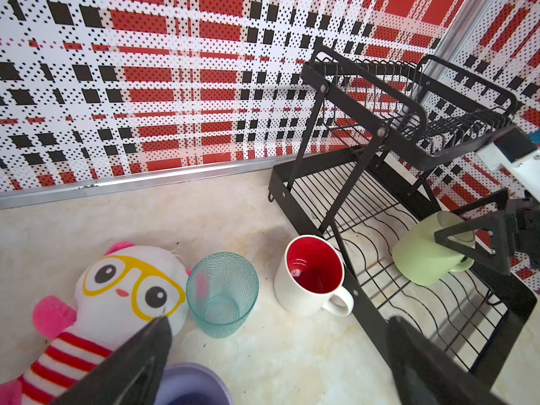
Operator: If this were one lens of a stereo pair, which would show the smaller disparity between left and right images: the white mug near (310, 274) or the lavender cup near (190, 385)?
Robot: The white mug.
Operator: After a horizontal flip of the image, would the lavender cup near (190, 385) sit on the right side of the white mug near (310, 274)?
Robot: Yes.
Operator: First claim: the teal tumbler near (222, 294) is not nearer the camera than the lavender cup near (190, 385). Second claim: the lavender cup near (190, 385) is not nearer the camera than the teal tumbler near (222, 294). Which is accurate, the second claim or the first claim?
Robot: The first claim.
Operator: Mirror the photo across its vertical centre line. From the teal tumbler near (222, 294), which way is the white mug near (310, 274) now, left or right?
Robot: Left.
